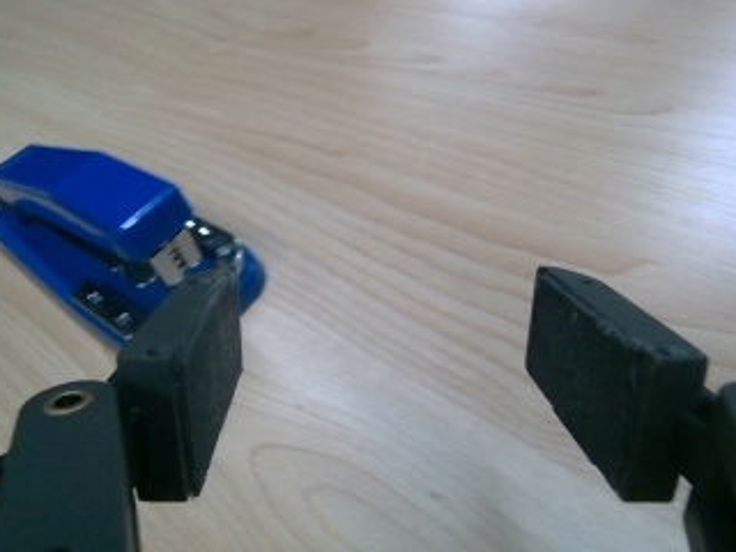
Q: The spot at pixel 495,320 is how far from the camera?
A: about 0.172 m
Q: Camera-to-spot at pixel 684,373 range?
A: about 0.069 m
Q: checking depth order, the spot at pixel 583,24 or the spot at pixel 31,249 nearer the camera?
A: the spot at pixel 31,249
Q: In this image, which is closer: the spot at pixel 366,139 or the spot at pixel 504,497?
A: the spot at pixel 504,497
Q: What is the depth value of the spot at pixel 307,261?
A: about 0.197 m
